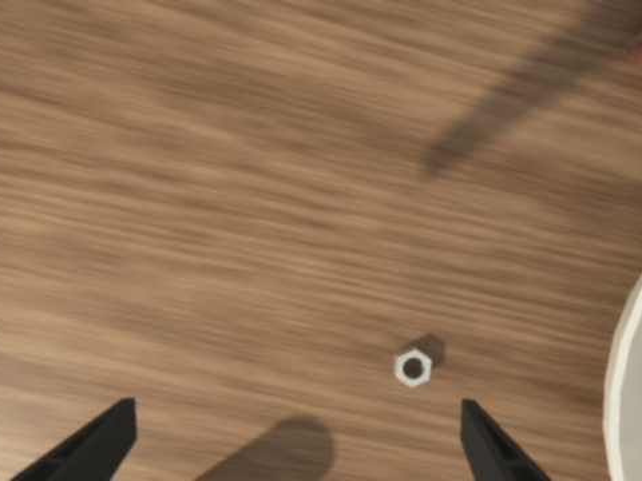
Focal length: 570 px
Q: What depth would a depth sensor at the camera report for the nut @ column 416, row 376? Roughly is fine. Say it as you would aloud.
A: Two hundred fifteen millimetres.
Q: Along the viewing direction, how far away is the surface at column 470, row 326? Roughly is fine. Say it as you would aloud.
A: Two hundred nineteen millimetres.
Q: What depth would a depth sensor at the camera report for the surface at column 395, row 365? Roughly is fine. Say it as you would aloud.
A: Two hundred fifteen millimetres.
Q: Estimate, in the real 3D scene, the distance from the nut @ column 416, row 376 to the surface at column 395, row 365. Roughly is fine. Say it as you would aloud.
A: Nine millimetres.
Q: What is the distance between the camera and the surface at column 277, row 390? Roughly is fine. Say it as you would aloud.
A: Two hundred eighteen millimetres.
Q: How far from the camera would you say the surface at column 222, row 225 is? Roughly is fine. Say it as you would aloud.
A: Two hundred thirteen millimetres.
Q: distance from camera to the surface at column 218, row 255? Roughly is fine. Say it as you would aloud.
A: Two hundred fourteen millimetres.
